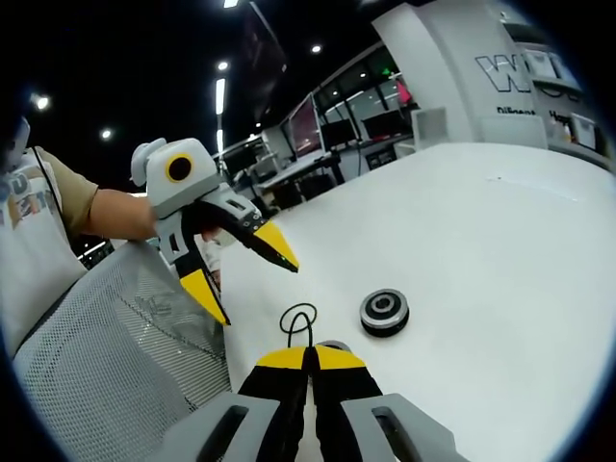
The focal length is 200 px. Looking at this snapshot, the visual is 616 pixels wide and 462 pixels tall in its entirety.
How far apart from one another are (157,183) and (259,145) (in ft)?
16.035

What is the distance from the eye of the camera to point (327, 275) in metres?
0.258

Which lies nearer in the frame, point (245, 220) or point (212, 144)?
point (245, 220)

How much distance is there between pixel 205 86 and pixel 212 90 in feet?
0.668

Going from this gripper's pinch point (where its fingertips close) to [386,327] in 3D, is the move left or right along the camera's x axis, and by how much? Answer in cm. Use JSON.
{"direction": "right", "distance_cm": 5.5}

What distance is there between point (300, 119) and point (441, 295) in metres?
0.809

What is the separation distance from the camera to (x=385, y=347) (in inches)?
5.53

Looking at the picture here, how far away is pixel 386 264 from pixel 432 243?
68mm

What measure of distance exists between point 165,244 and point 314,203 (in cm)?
46.8

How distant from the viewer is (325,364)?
0.273ft

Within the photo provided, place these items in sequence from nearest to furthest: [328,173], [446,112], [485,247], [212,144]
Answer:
1. [485,247]
2. [446,112]
3. [328,173]
4. [212,144]

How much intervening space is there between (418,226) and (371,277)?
121mm

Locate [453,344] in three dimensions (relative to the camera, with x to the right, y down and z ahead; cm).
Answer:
(10.9, 7.6, 11.3)

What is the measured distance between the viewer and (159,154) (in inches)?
5.16

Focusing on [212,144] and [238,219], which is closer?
[238,219]

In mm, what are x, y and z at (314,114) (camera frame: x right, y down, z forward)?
(12, -442, 589)

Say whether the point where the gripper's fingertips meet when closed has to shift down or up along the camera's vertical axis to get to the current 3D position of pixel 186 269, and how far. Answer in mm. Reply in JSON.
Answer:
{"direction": "up", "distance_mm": 42}

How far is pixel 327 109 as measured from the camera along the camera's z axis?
356.8cm

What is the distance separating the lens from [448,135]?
1387 mm

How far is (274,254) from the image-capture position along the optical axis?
0.534ft

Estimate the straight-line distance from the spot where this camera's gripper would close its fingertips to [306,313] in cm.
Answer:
8.8

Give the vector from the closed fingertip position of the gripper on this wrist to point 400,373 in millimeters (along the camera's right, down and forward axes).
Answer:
(61, 32, -11)

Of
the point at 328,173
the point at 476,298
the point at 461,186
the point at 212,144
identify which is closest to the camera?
the point at 476,298

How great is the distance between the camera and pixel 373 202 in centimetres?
41.7

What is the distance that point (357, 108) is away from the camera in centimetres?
313.3

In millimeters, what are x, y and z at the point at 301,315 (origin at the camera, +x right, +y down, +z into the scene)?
(-10, 77, 212)

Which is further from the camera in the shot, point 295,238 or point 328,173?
point 328,173
